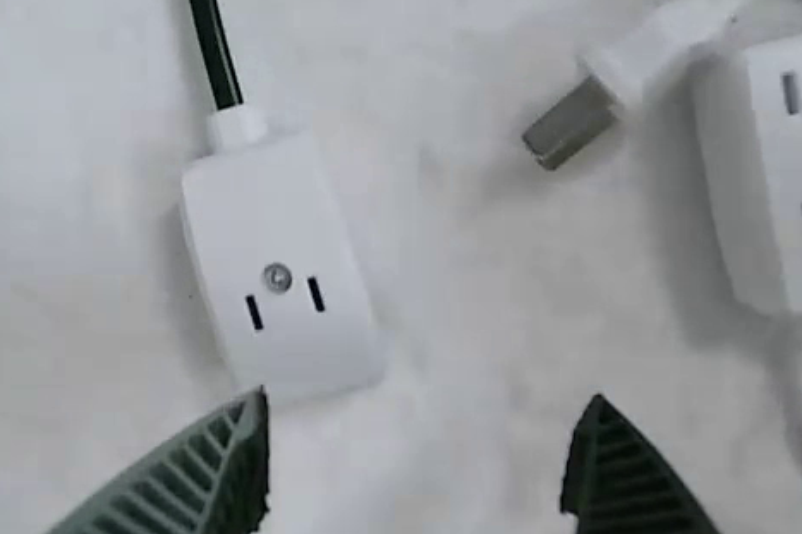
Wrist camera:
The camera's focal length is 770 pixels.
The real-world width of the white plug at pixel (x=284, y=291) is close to 2.9 centimeters.
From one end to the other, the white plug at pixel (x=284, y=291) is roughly 5.8 centimeters.
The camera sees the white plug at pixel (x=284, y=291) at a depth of 14.7 centimeters.
